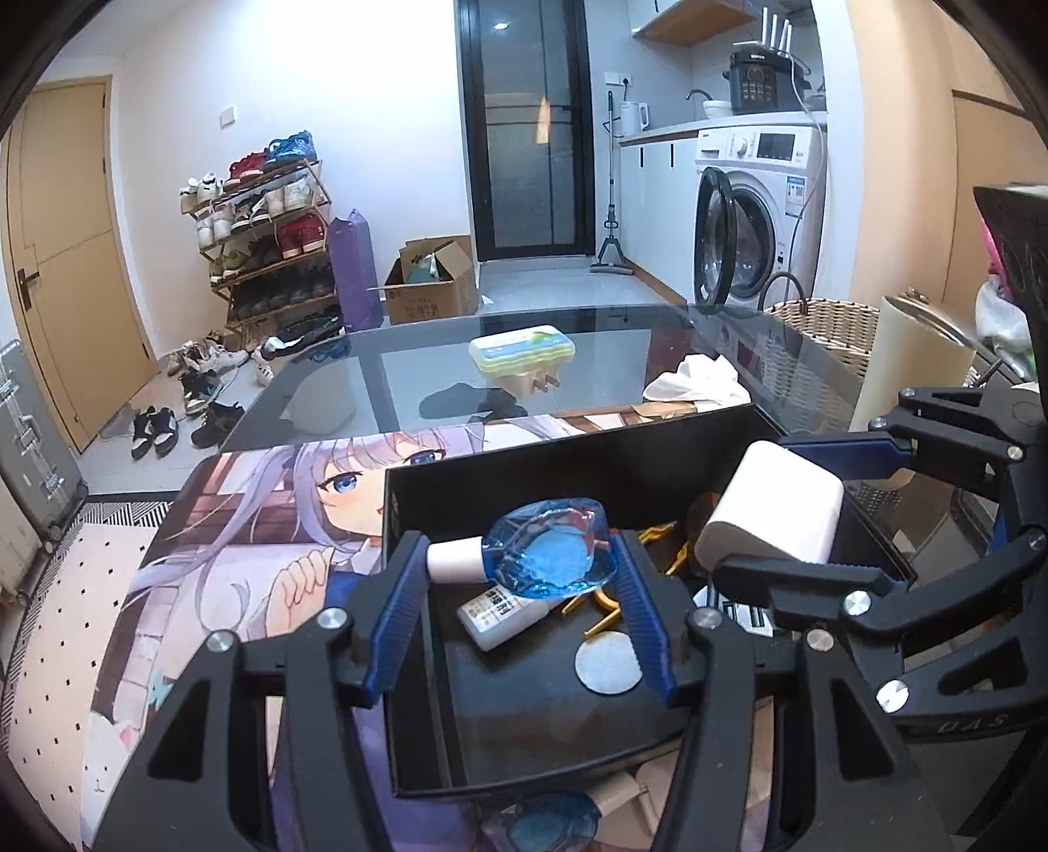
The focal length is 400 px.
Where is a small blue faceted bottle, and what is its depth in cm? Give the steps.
Position in the image: (547, 548)
Endpoints: (511, 511), (527, 598)
Apparent span = sqrt((527 - 511)**2 + (598 - 511)**2) = 88 px
Real span ~ 2.7 cm
Depth = focal length * real span / apparent span = 400 * 2.7 / 88 = 12.3 cm
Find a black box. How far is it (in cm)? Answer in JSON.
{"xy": [475, 723], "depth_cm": 13.2}
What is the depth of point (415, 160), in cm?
148.9
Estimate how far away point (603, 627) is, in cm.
16.2
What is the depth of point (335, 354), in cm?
44.8
